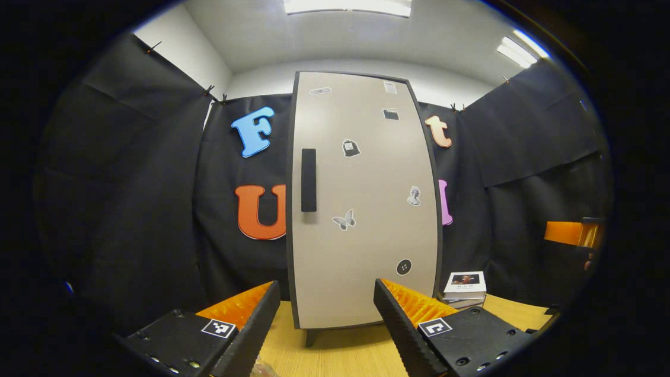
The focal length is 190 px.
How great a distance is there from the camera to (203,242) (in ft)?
2.313

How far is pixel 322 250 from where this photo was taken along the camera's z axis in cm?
35.3

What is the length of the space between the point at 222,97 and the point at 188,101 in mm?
307

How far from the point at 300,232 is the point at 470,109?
1.348m

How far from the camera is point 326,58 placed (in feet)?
4.706

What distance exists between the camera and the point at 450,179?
37.12 inches

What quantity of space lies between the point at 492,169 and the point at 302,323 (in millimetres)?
1228

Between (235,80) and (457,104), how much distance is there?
2.080 m

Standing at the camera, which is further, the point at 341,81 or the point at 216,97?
the point at 216,97

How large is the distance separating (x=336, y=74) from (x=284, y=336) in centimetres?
91.1

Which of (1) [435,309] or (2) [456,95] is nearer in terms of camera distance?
(1) [435,309]

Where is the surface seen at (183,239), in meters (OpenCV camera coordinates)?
(-0.674, 0.248, 0.616)

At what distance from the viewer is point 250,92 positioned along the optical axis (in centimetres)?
136.0

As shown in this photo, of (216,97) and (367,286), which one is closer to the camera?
(367,286)

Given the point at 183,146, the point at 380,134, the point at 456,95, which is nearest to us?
the point at 380,134

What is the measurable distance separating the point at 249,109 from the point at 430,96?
53.77 inches

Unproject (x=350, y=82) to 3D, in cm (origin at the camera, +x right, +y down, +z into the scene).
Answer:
(4.6, -34.0, 45.8)

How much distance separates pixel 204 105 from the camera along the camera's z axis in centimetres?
77.3

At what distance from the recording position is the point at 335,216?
14.61 inches

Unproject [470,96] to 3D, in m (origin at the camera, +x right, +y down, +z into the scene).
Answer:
(1.299, -1.028, 1.269)

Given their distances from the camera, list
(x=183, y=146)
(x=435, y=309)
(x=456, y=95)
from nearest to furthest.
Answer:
(x=435, y=309) < (x=183, y=146) < (x=456, y=95)

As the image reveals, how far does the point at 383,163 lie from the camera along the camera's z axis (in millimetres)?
413

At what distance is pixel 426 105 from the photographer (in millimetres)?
1060
